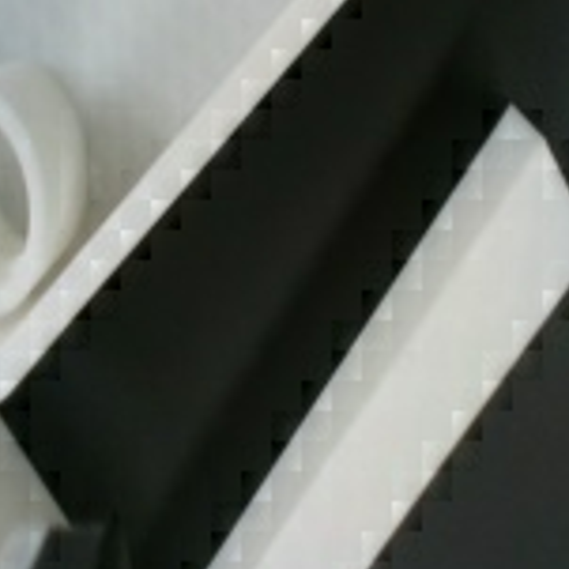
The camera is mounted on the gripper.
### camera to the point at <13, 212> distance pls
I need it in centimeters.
17.8 cm.

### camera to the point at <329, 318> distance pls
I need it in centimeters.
17.8 cm.

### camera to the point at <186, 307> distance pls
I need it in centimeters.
18.1 cm.

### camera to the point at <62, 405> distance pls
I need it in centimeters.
19.1 cm.

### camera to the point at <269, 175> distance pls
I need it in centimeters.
17.2 cm.

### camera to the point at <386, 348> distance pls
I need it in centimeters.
15.2 cm.

